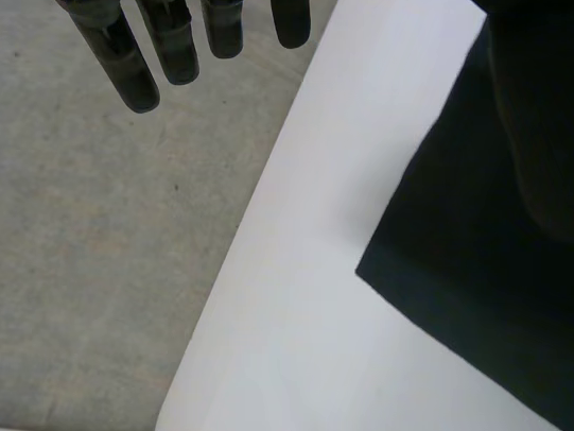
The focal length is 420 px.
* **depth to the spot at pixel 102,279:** 55.6 cm.
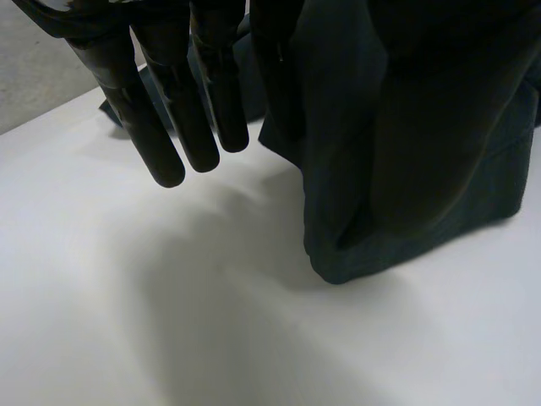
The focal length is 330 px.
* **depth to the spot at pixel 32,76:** 50.0 cm.
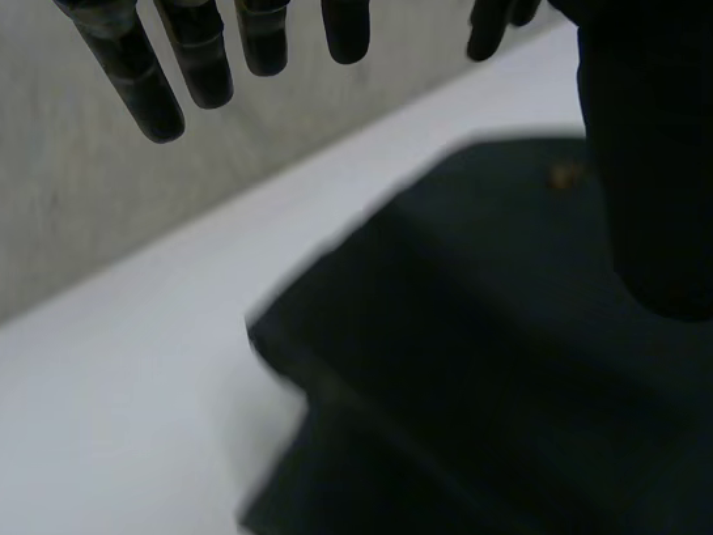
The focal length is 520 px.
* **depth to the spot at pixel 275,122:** 68.3 cm.
